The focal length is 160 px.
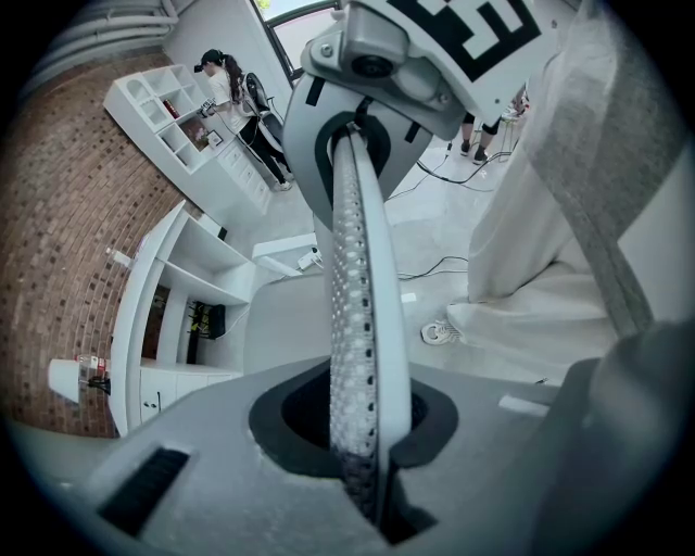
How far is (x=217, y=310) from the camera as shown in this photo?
3.717 feet

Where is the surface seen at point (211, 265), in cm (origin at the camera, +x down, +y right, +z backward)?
(-7.3, -114.9, -114.9)

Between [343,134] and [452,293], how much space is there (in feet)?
3.110

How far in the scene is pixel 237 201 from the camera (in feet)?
4.432

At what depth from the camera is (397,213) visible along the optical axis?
112.9cm

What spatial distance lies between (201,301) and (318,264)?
1064mm

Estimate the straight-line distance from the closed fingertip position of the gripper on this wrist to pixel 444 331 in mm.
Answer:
778

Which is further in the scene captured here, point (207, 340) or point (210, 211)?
point (210, 211)

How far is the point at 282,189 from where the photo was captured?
169.2 centimetres

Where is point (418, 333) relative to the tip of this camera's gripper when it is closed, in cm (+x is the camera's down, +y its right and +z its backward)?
(25.0, 35.3, -65.5)

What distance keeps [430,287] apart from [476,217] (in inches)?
26.69

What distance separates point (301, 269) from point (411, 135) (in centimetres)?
109.5

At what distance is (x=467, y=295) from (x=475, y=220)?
0.584m

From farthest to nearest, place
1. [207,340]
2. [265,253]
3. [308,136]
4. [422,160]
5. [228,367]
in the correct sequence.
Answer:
1. [422,160]
2. [207,340]
3. [228,367]
4. [265,253]
5. [308,136]

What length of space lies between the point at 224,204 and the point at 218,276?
73.7 centimetres

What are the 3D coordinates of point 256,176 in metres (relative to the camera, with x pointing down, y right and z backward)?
(-1.038, -0.960, -1.458)

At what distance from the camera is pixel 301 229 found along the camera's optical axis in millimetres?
1331

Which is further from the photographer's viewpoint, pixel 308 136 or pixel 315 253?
pixel 315 253

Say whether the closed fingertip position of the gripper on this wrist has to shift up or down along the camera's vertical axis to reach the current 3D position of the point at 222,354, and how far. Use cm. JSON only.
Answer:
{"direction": "down", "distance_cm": 56.7}

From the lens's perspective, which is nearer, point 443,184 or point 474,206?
point 474,206

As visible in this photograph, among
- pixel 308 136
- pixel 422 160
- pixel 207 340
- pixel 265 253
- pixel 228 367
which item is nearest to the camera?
pixel 308 136

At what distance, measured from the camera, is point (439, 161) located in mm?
1307

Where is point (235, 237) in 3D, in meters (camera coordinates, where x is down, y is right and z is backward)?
(-0.402, -1.223, -1.561)

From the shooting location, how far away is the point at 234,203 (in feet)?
4.487

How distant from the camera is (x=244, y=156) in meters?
1.258

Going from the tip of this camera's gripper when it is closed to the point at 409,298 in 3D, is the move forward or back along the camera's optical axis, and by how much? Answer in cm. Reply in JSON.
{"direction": "forward", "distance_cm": 75.5}

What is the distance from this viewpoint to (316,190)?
0.103m
